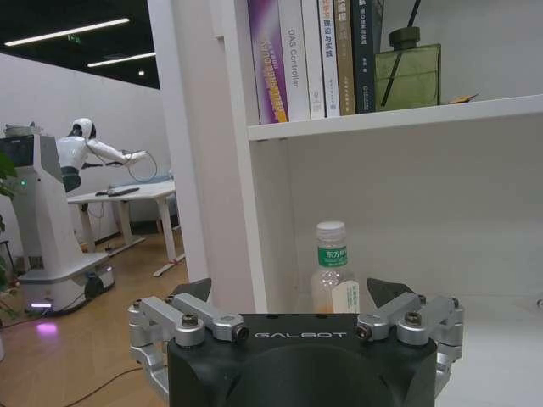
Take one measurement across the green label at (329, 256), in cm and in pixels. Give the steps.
Actual size ~ 3.8 cm
Opposite edges: (318, 257), (346, 256)
Apparent size = sqrt((346 - 318)**2 + (257 - 256)**2) = 28 px
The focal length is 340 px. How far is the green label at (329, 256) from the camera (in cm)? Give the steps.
Depth = focal length * actual size / apparent size = 340 * 3.8 / 28 = 46.1 cm
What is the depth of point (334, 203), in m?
0.665
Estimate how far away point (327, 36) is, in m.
0.432
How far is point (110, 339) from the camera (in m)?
2.029
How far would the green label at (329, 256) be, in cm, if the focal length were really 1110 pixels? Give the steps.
Depth = focal length * actual size / apparent size = 1110 * 3.8 / 28 = 150.6 cm
